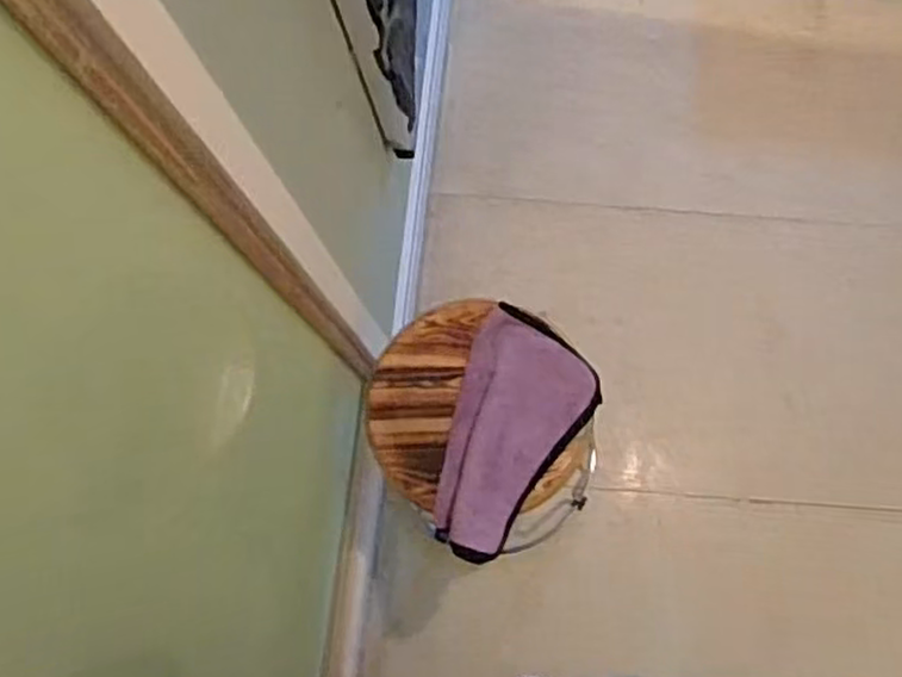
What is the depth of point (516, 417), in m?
0.979
